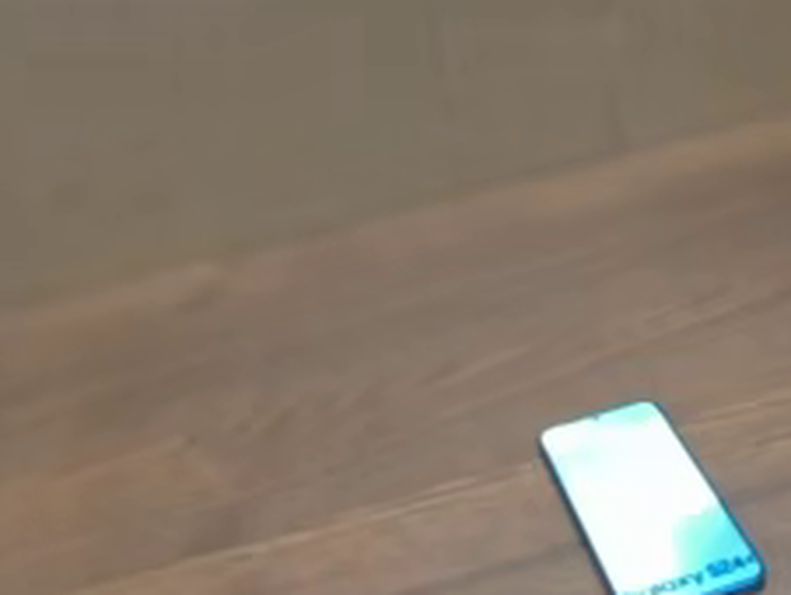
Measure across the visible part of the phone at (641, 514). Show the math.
True span ≈ 7.4 cm
Edges: (586, 542), (705, 484)
Apparent span = sqrt((705 - 586)^2 + (542 - 484)^2) = 132 px
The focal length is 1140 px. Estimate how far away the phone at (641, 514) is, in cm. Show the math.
Depth = focal length * true span / apparent span = 1140 * 7.4 / 132 = 63.9 cm
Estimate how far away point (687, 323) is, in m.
0.767
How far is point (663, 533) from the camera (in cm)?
59.5
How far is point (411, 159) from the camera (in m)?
0.973
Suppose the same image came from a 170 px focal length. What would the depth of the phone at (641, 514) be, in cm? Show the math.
Depth = focal length * true span / apparent span = 170 * 7.4 / 132 = 9.5 cm
